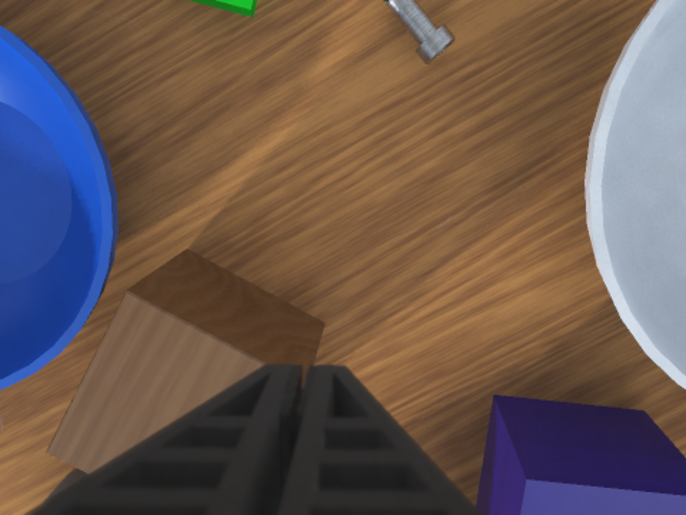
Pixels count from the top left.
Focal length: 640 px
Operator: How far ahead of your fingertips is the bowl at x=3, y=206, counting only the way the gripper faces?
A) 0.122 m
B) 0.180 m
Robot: A)
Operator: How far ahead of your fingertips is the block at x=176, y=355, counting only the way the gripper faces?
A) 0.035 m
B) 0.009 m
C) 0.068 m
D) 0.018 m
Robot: C)
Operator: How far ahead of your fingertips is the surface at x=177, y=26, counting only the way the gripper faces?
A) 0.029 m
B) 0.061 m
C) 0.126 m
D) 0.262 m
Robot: C)
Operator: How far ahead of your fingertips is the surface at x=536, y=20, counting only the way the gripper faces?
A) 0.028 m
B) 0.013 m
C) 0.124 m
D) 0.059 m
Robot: C)
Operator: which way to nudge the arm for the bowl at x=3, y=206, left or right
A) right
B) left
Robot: B)
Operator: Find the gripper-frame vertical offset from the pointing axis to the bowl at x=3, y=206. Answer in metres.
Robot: up: 0.014 m
